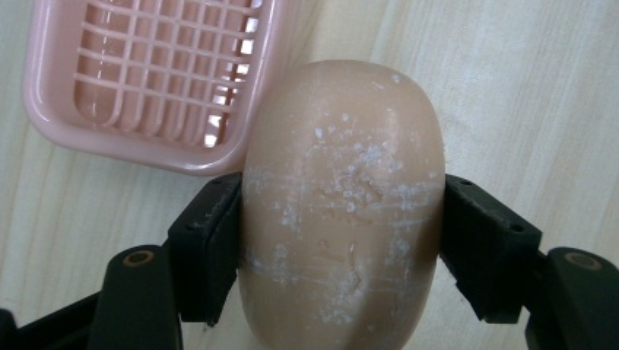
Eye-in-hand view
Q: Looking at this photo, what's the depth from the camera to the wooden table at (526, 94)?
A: 5.5 inches
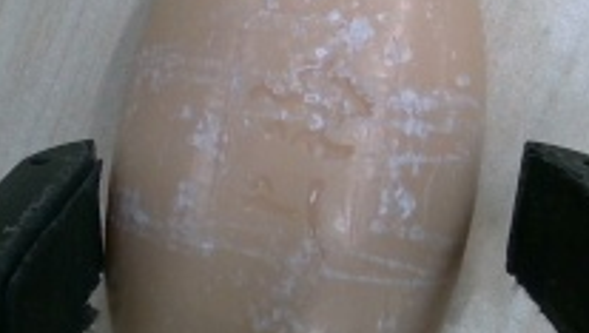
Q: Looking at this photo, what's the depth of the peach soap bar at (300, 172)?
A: 3.5 inches
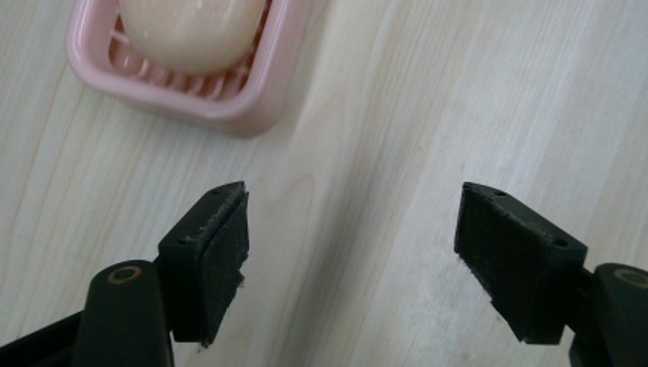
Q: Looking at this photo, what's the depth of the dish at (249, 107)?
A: 5.1 inches
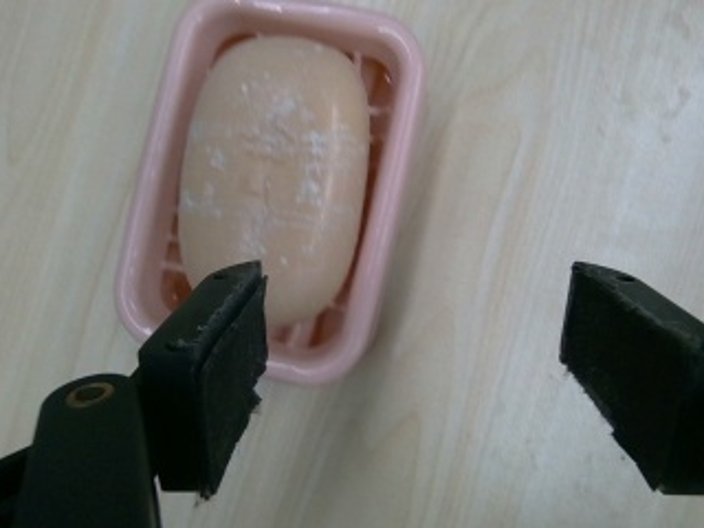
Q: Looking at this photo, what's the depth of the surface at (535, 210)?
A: 6.9 inches
